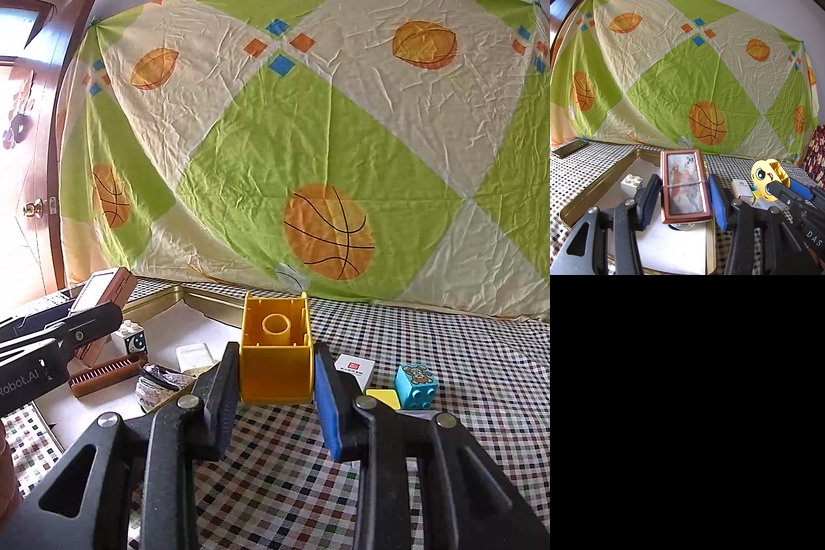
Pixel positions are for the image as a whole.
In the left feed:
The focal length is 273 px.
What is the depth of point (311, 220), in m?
0.443
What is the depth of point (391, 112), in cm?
35.3
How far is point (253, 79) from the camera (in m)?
0.396
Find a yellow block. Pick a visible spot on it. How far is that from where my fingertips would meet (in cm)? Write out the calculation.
Where the fingertips would meet: at (276, 354), depth: about 12.9 cm
Yellow block: at (276, 355), depth: about 11.0 cm
Forward = object depth - fingertip depth = 11.0 - 12.9 = -1.9 cm
Right of the fingertips: about 0.0 cm
Down from the fingertips: about -0.5 cm
Distance = sqrt(forward^2 + right^2 + down^2) = sqrt((-1.9)^2 + 0.0^2 + (-0.5)^2) = 2.0 cm
